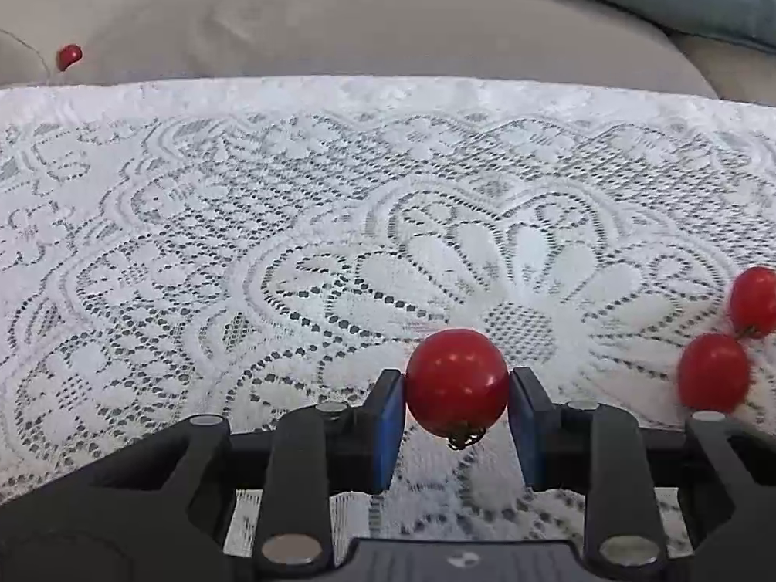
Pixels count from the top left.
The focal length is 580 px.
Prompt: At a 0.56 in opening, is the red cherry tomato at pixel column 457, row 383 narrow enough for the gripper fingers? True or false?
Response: False.

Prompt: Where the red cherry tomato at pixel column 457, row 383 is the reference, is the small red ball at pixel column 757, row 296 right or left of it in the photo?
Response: Right.

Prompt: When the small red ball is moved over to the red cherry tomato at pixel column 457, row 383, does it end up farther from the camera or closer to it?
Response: Closer.

